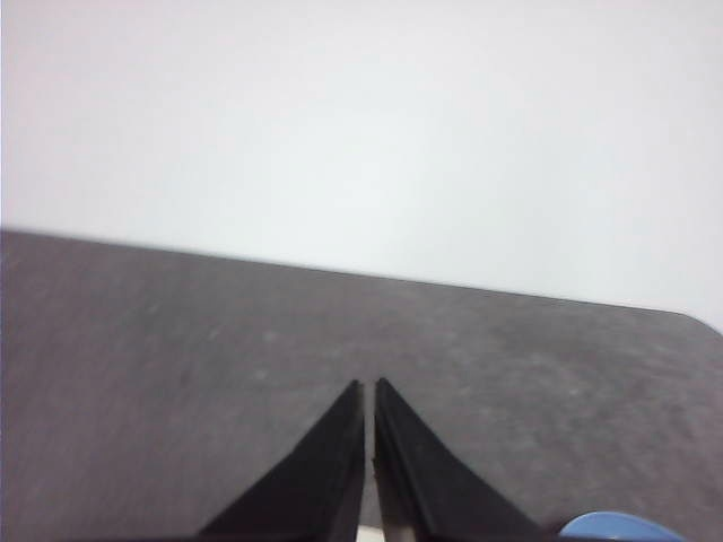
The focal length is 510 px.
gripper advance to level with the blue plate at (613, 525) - 24.0 cm
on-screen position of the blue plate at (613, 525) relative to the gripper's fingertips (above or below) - Below
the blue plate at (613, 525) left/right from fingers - Right: 21.3 cm
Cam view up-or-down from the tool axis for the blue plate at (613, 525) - Down
